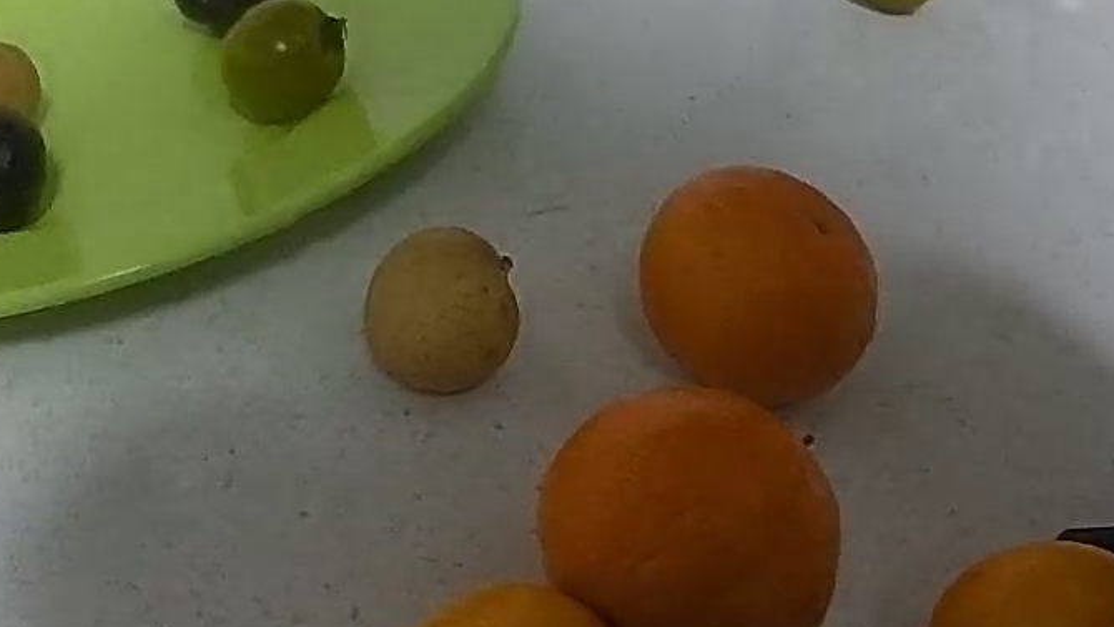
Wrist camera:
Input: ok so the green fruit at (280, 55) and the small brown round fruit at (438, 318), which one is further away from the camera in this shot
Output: green fruit
